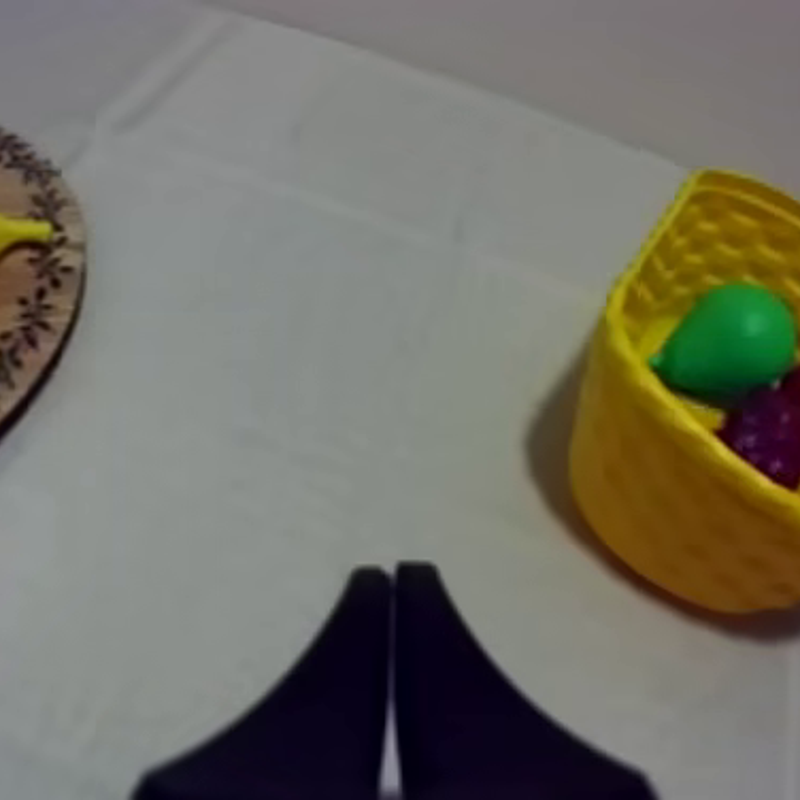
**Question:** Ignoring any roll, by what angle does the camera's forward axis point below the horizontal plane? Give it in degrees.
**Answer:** roughly 50 degrees

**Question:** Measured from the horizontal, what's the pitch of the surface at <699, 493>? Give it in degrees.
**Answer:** roughly 80 degrees

